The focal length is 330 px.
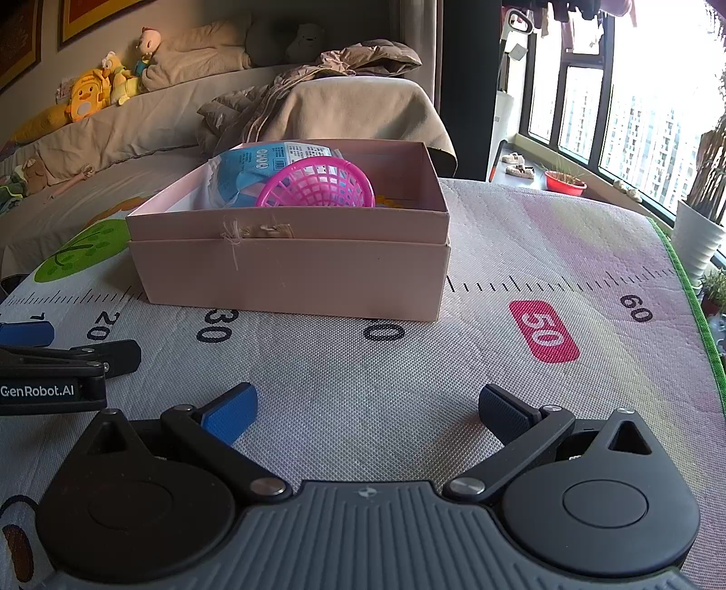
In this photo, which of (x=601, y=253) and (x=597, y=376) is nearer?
(x=597, y=376)

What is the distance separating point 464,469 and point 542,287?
0.157 metres

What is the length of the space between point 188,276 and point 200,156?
0.861m

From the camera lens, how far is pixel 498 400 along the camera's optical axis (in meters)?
0.112

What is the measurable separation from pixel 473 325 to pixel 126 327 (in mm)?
229

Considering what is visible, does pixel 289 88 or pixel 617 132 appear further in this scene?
pixel 617 132

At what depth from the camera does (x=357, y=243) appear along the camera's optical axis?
0.525ft

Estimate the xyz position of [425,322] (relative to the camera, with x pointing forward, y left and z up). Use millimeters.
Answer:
(195, -34, -10)

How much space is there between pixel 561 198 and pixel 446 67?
808mm

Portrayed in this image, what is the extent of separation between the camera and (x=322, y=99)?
1.754 feet

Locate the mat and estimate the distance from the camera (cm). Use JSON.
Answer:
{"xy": [522, 254], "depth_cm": 26.0}

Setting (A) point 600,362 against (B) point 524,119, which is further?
(B) point 524,119

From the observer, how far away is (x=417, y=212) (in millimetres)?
141

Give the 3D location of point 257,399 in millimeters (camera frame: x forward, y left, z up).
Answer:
(140, 48, -41)

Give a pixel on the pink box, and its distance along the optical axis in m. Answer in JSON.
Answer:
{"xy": [291, 277], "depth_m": 0.181}

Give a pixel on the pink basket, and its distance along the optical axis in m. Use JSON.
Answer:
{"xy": [318, 184], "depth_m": 0.207}

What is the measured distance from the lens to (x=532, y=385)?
15.7 centimetres

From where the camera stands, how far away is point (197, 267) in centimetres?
18.2

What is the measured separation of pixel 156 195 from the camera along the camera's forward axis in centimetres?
19.1

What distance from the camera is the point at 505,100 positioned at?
124.0cm
